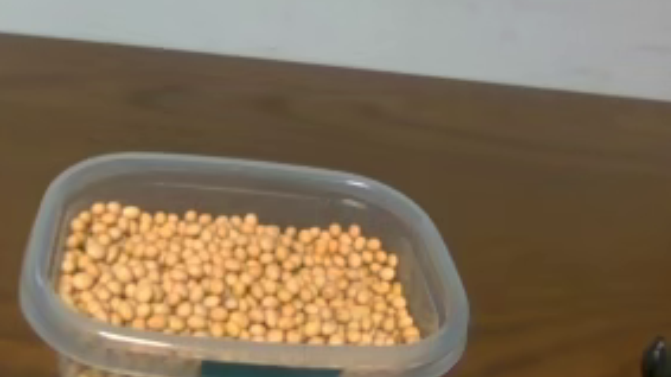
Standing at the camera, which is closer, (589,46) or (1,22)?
(1,22)

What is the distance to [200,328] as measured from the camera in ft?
0.898

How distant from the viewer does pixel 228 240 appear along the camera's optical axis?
0.320m

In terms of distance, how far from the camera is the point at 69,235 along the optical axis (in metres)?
0.286

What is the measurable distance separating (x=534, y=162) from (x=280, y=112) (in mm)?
181

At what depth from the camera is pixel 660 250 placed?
1.623ft

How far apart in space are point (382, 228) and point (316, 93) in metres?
0.264

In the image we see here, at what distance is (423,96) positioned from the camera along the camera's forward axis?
62.1cm

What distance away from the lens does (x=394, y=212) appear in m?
0.338

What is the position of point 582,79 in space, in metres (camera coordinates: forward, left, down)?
(0.691, -0.209, -0.094)

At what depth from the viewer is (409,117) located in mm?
586

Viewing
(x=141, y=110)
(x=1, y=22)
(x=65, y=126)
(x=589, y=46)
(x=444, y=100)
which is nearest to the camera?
(x=65, y=126)

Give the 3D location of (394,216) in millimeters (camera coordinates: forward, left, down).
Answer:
(337, -24, 12)

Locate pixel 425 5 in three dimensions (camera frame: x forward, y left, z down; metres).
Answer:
(0.625, -0.070, -0.146)

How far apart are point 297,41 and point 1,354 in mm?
378

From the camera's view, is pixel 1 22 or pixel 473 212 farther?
pixel 1 22

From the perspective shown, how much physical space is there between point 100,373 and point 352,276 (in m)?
0.113

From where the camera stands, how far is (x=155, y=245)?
0.305 meters

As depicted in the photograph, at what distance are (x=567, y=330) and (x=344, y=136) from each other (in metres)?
0.202

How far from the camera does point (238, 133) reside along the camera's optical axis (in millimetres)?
509

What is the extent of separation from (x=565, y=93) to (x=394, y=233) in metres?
0.399

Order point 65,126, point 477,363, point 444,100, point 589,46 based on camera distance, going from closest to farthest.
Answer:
1. point 477,363
2. point 65,126
3. point 444,100
4. point 589,46
